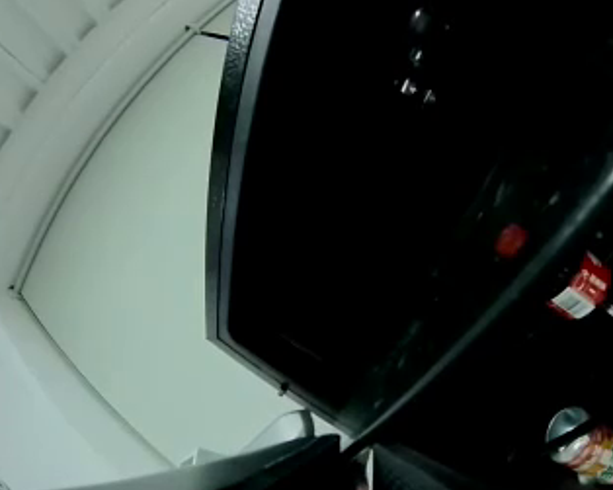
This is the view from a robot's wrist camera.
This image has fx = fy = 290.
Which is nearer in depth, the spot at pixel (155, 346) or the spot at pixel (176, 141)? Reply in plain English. In this photo, of the spot at pixel (155, 346) and the spot at pixel (176, 141), the one closer to the camera is the spot at pixel (155, 346).
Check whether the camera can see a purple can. No.
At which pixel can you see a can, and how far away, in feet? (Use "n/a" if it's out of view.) (594, 451), 0.5 feet
